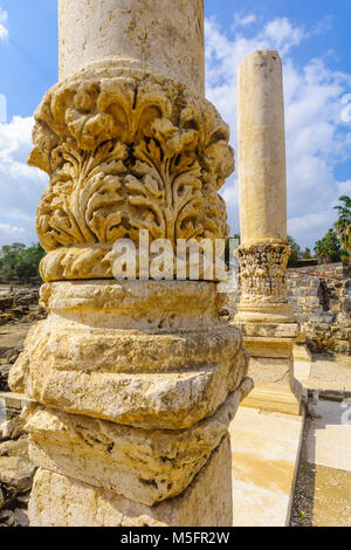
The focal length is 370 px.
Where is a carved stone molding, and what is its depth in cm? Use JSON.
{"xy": [125, 167], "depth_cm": 116.1}
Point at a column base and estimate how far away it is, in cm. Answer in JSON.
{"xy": [130, 513], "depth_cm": 105.7}
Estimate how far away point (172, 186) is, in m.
1.203
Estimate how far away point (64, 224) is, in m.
1.205
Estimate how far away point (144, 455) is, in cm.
101.4
